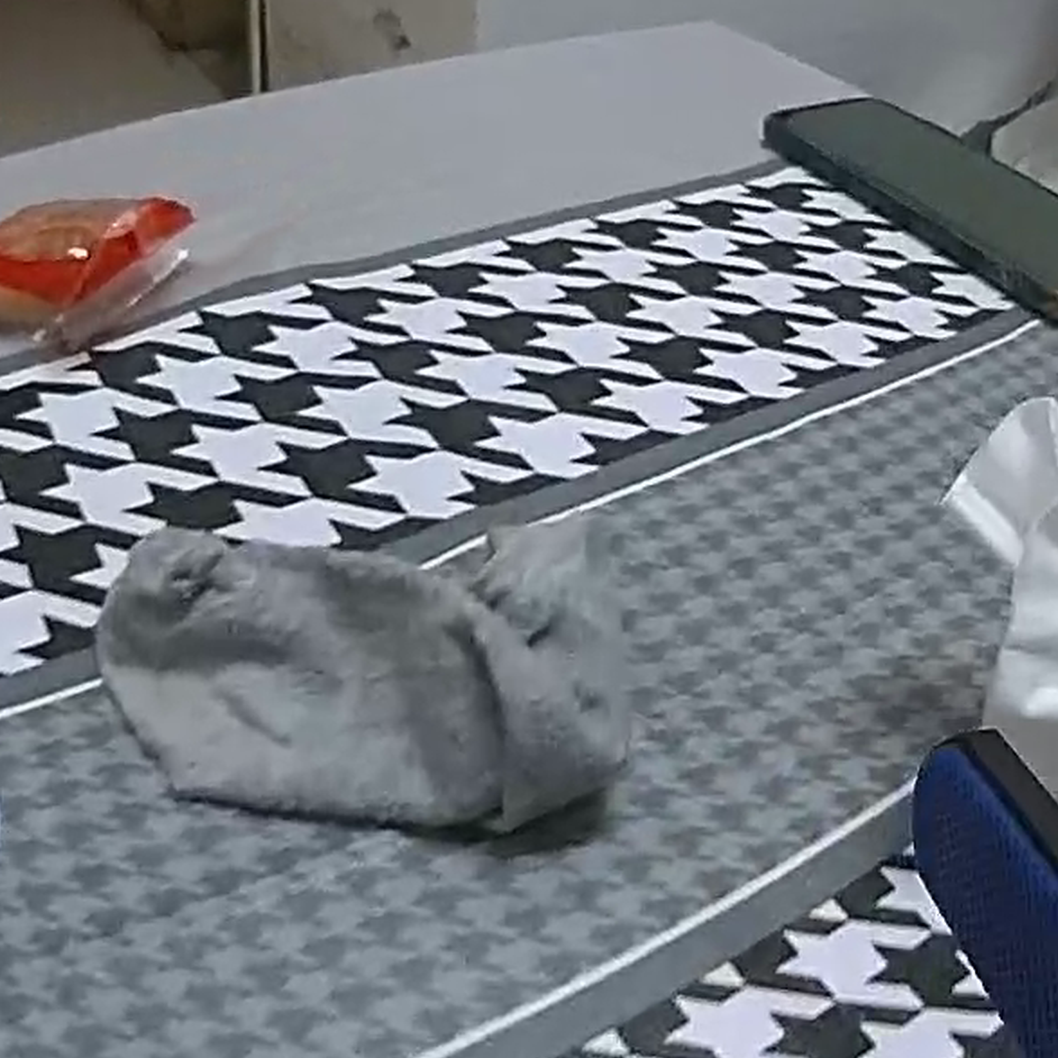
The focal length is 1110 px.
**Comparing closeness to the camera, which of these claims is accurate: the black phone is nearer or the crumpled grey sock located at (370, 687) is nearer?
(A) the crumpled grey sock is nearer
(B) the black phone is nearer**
(A)

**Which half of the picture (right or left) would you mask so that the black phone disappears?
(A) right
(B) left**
(A)

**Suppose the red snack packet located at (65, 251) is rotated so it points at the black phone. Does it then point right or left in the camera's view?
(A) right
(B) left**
(A)

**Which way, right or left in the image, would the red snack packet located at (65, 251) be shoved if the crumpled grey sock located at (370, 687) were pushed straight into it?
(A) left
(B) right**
(A)

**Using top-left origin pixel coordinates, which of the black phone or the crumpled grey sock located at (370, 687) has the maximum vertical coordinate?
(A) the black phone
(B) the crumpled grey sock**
(B)

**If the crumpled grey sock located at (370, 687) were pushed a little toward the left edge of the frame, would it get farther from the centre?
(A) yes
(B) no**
(A)

